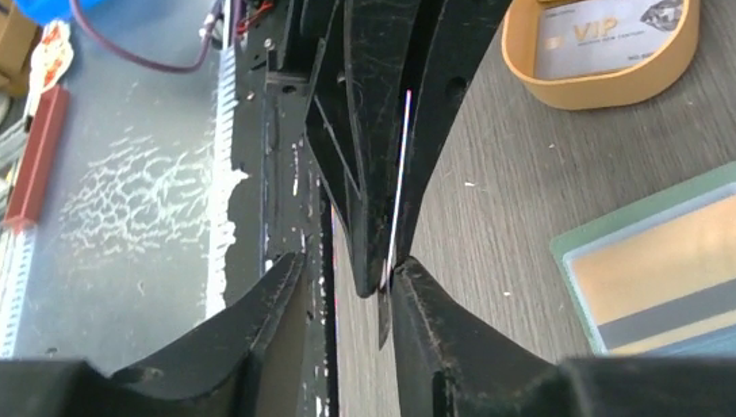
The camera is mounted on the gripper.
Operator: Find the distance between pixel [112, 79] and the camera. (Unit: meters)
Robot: 0.749 meters.
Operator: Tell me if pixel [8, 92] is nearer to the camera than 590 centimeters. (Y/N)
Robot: Y.
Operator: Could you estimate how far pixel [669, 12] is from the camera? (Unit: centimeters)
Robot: 33.7 centimeters.
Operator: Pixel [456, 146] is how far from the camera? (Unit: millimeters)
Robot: 404 millimeters.
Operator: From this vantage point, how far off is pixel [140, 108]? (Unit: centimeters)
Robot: 67.9 centimeters.
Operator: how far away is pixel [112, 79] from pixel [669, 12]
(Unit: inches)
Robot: 25.8 inches.
